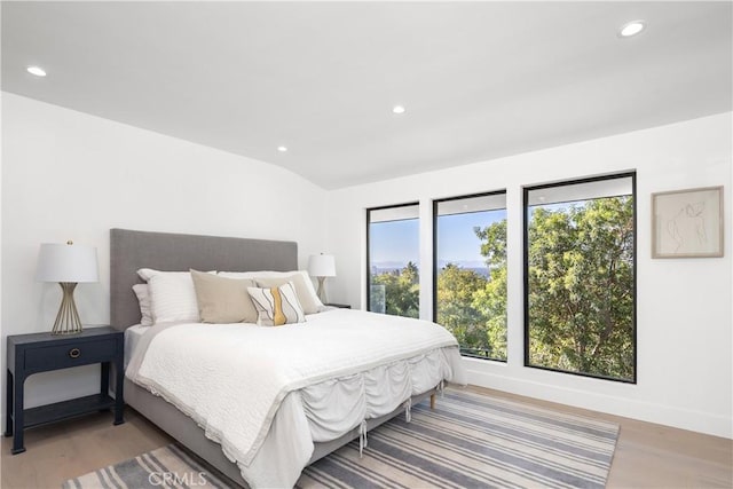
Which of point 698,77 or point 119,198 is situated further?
point 119,198

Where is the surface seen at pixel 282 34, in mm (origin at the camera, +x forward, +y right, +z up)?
(2078, -460, 1145)

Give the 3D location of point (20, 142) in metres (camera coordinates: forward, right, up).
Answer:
(2.78, -2.53, 0.75)

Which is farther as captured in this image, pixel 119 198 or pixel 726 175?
pixel 119 198

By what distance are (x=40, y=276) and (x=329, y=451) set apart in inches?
89.0

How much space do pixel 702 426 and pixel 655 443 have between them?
486 mm

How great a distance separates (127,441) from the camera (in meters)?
2.57

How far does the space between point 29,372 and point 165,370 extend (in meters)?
0.86

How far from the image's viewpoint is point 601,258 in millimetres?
3391

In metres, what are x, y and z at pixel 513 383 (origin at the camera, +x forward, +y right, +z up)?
(3.67, 1.42, -1.34)

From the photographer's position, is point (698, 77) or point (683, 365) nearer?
point (698, 77)

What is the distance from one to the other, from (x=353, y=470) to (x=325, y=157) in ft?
9.99

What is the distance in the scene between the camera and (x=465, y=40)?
2.10 meters

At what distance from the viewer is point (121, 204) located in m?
3.32

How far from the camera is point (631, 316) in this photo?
10.6 feet

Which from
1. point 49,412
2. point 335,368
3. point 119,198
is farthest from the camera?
point 119,198

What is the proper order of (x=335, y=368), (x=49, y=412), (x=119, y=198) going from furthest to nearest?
(x=119, y=198) > (x=49, y=412) > (x=335, y=368)

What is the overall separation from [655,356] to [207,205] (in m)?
4.23

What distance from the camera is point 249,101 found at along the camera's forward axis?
289 cm

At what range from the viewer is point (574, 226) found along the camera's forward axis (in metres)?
3.55

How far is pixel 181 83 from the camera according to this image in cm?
260

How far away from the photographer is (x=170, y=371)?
2.40m

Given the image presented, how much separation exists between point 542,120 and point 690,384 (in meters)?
2.27
